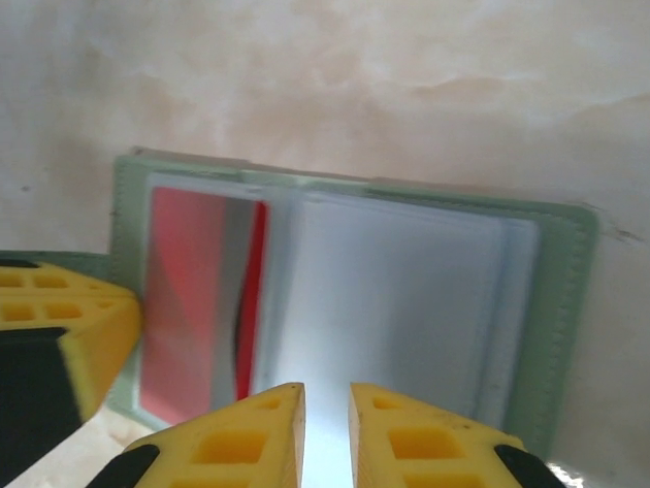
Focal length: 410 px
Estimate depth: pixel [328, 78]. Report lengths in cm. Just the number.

12.3

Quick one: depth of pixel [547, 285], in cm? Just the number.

9.9

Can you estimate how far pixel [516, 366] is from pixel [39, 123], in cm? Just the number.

21.6

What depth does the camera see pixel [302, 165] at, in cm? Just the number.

12.8

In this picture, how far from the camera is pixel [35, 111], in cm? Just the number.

18.6

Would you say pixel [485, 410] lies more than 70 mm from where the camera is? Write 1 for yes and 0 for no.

1

